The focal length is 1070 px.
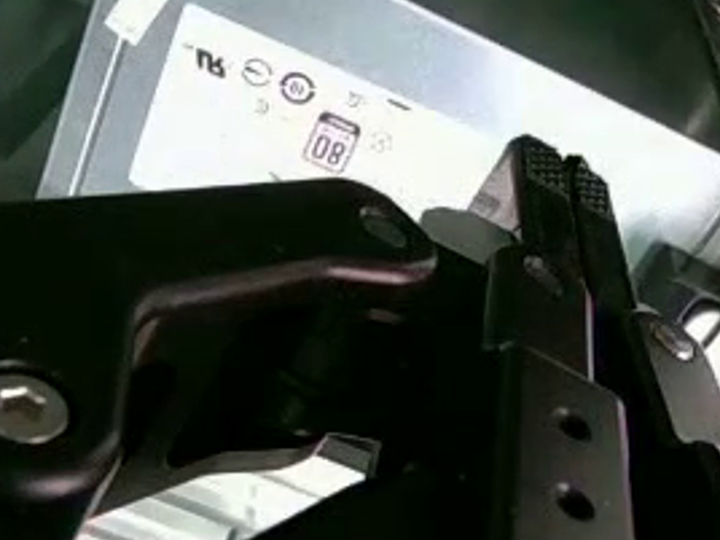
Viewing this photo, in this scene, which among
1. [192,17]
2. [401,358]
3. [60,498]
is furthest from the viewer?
[192,17]

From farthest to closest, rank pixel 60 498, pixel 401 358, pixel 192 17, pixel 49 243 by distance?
pixel 192 17 > pixel 401 358 > pixel 49 243 > pixel 60 498

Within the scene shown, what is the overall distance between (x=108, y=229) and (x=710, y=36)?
207 millimetres

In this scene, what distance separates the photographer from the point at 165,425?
0.100 metres

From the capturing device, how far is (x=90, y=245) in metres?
0.093

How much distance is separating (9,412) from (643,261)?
0.550ft

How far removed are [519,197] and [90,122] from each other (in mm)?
110

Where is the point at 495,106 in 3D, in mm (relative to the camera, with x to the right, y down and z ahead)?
(27, -32, 206)

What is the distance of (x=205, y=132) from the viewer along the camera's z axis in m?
0.218

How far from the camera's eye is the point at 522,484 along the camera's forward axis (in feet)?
0.265

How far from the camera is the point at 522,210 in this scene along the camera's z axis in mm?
141

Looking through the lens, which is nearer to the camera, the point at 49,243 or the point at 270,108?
the point at 49,243

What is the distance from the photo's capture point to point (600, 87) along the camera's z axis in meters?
0.204

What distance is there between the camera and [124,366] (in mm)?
82

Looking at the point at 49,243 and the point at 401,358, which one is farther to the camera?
the point at 401,358

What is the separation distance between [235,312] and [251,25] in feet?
0.385

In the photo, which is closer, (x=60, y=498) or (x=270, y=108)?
(x=60, y=498)

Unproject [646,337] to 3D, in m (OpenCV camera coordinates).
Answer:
(0.034, 0.008, 0.122)

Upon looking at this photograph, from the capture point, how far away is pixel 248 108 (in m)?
0.214

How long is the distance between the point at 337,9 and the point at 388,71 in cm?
1.5

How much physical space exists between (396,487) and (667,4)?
0.701 feet

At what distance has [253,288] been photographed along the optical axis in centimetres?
9.9

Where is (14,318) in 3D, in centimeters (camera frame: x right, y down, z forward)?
(-2.5, 0.4, 8.1)
